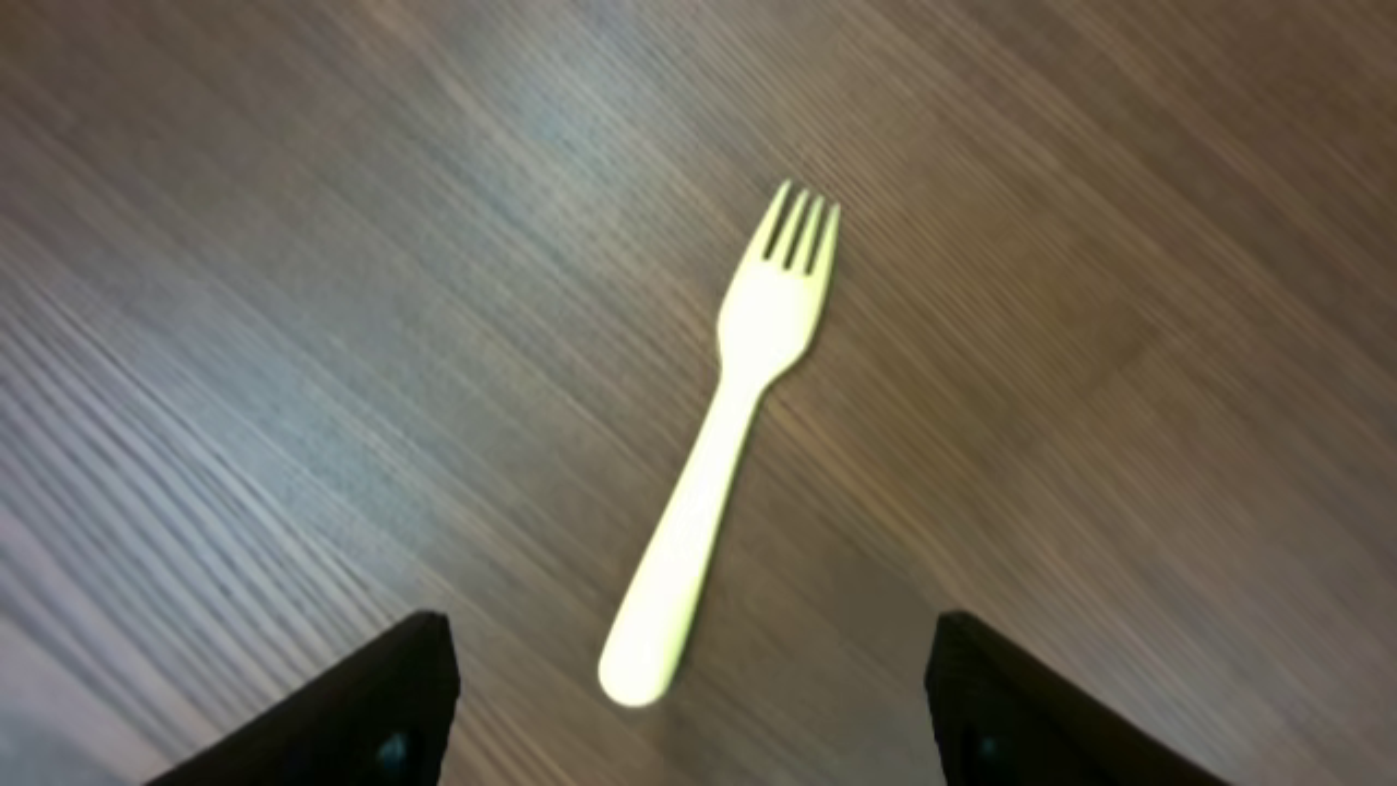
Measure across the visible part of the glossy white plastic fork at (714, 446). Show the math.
Real size ~ 16.1 cm
Opposite edges: (612, 698), (817, 197)
Size in pixels = sqrt((817 - 612)**2 + (698 - 197)**2) = 541 px
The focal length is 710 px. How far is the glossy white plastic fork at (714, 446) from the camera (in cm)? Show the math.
Depth = focal length * real size / size in pixels = 710 * 16.1 / 541 = 21.1 cm
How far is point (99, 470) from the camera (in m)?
0.22
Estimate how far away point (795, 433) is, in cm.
21.0
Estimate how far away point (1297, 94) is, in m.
0.20
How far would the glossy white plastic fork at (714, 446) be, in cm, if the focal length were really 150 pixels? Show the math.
Depth = focal length * real size / size in pixels = 150 * 16.1 / 541 = 4.5 cm
